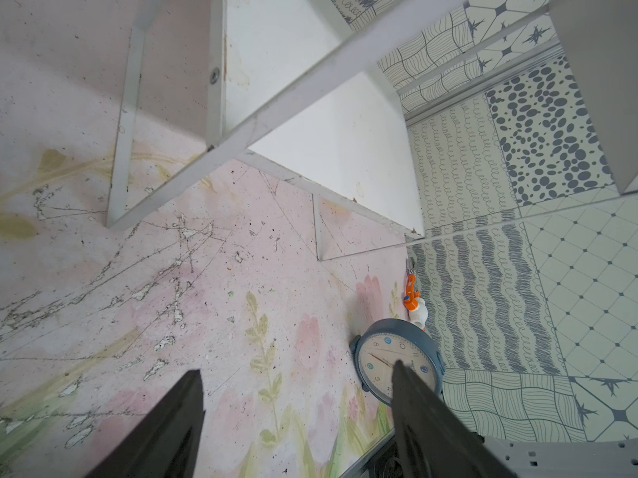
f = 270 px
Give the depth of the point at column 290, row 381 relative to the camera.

33.2 centimetres.

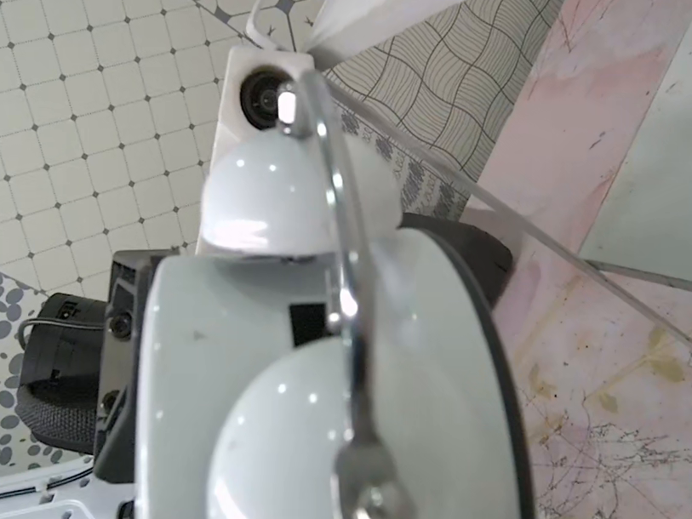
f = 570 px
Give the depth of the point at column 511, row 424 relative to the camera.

7.8 centimetres.

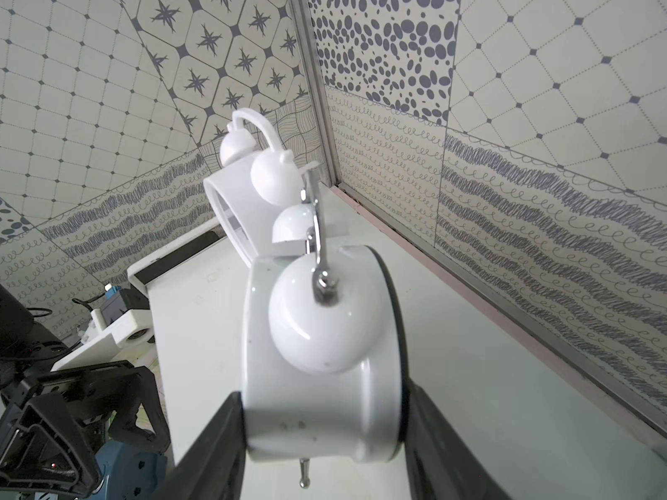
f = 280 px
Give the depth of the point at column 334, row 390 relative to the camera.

8.2 centimetres.

